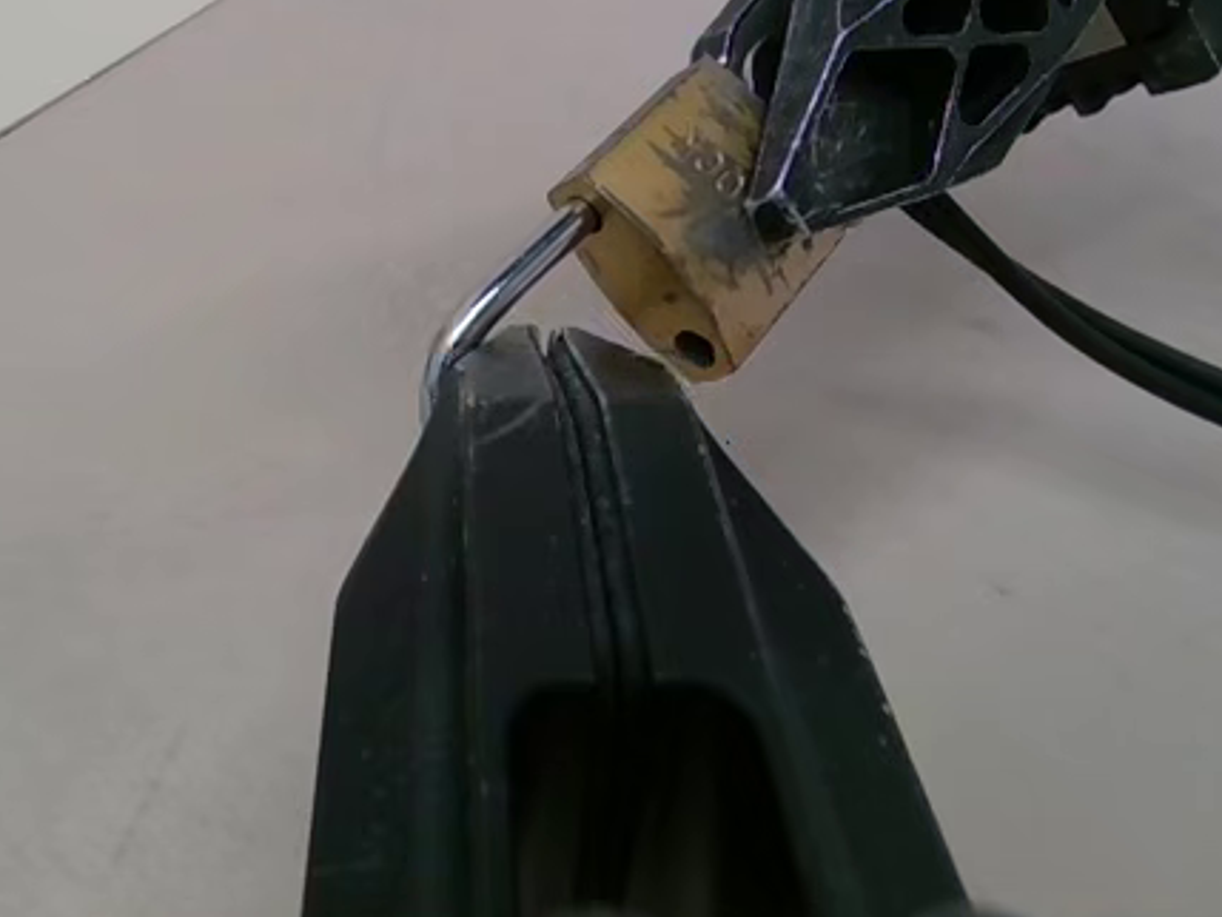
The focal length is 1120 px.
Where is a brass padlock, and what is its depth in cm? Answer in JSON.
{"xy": [676, 257], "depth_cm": 10.0}
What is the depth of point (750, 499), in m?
0.071
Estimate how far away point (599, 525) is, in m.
0.066
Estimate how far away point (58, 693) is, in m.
0.193
